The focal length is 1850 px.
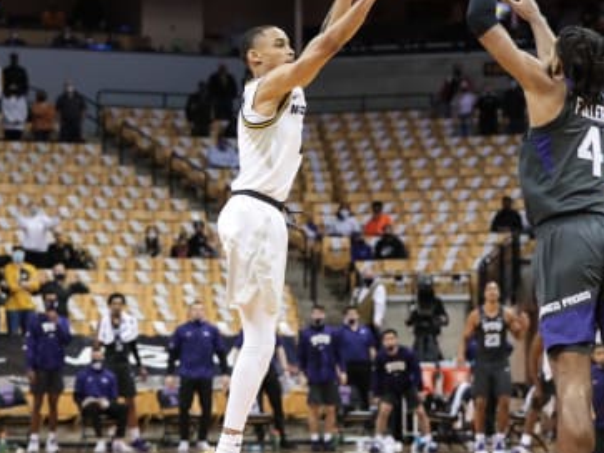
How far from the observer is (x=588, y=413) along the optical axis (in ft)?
24.0

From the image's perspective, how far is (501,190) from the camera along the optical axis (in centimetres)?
3176

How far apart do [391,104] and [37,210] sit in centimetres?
1132

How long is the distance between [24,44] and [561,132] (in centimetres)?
2997

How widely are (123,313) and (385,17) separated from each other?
69.6ft

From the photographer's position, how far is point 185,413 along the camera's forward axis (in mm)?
22516

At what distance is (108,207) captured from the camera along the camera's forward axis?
31.1 metres

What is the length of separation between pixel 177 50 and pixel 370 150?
5.44 metres

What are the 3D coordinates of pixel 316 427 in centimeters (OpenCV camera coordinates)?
(19, 250, 2314)

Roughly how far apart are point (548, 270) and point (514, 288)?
66.5ft

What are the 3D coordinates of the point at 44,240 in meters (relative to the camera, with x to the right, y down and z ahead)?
(-3.86, 0.21, 27.72)

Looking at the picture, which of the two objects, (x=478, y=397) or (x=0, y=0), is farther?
(x=0, y=0)

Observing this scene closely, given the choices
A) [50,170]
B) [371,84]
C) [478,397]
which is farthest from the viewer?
[371,84]

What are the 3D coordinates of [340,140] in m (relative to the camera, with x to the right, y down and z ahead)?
(0.73, -1.63, 35.28)

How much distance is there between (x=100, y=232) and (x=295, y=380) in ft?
18.5

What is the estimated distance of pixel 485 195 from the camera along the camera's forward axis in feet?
104

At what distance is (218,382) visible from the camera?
80.8ft

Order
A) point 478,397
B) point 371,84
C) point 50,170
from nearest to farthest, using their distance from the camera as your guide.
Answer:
point 478,397 < point 50,170 < point 371,84

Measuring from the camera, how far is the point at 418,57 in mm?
37848

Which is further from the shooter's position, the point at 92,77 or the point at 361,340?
the point at 92,77

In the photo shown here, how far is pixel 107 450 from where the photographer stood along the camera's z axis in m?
22.2

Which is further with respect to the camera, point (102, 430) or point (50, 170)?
point (50, 170)

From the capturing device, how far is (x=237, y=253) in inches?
358
